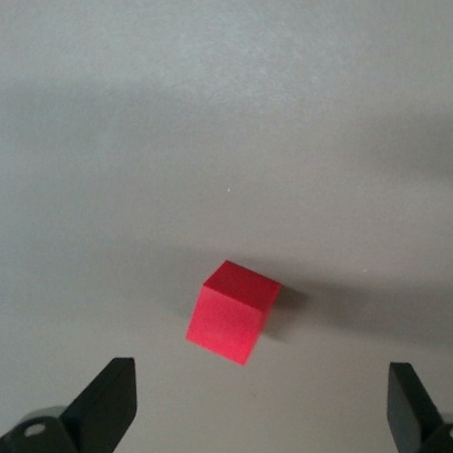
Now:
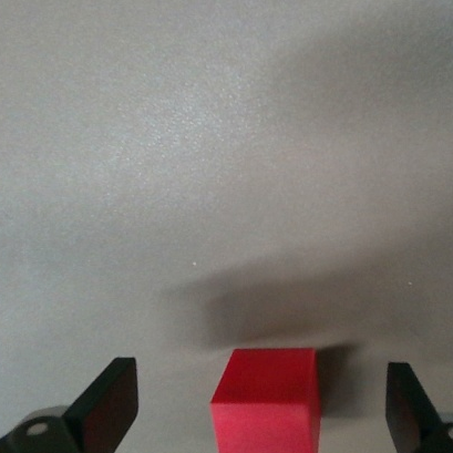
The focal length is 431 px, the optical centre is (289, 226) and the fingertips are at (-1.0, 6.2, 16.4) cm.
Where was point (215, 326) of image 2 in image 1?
[220, 237]
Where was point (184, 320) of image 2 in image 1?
[201, 224]
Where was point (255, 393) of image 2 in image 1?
[231, 293]
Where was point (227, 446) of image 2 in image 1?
[198, 317]
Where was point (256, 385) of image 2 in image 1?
[234, 287]
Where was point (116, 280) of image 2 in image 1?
[168, 175]
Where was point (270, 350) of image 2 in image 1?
[251, 272]
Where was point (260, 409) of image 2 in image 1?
[232, 303]
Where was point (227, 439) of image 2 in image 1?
[201, 312]
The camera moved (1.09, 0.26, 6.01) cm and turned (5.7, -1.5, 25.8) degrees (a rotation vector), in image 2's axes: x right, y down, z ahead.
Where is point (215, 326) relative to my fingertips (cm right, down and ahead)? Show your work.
Match in image 1: (220, 237)
Lens distortion: small
Without the rotation = (220, 237) rotated by (-5.7, 1.5, -25.8) degrees = (252, 305)
Disparity in x = 252 - 215 = 37 px
Pixels from centre = 252 - 289 = -37 px
Depth = (focal length * move right - pixels from centre * move ahead) / disparity = (431 * 1.09 - (-37) * 6.01) / 37 = (469.79 - (-222.37)) / 37 = 692.16 / 37 = 18.7 cm
Right of the camera = (x - centre x) * depth / focal length = (215 - 289) * 18.7 / 431 = -3.2 cm
Down from the camera = (y - centre y) * depth / focal length = (326 - 226) * 18.7 / 431 = 4.3 cm
Offset = (right, down, depth) - fingertips = (-3.2, 4.3, 18.7) - (-1.0, 6.2, 16.4) = (-2.2, -1.9, 2.3) cm
If I closed now, would that point be between the fingertips? no
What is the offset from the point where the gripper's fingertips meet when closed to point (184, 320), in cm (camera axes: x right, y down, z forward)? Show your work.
Match in image 1: (201, 224)
Lens distortion: small
Without the rotation = (201, 224) rotated by (-5.7, 1.5, -25.8) degrees = (229, 302)
Disparity in x = 229 - 184 = 45 px
Pixels from centre = 229 - 289 = -60 px
Depth = (focal length * move right - pixels from centre * move ahead) / disparity = (431 * 1.09 - (-60) * 6.01) / 45 = (469.79 - (-360.6)) / 45 = 830.39 / 45 = 18.5 cm
Right of the camera = (x - centre x) * depth / focal length = (184 - 289) * 18.5 / 431 = -4.5 cm
Down from the camera = (y - centre y) * depth / focal length = (320 - 226) * 18.5 / 431 = 4.0 cm
Offset = (right, down, depth) - fingertips = (-4.5, 4.0, 18.5) - (-1.0, 6.2, 16.4) = (-3.5, -2.2, 2.1) cm
If I closed now, would that point be between the fingertips? no
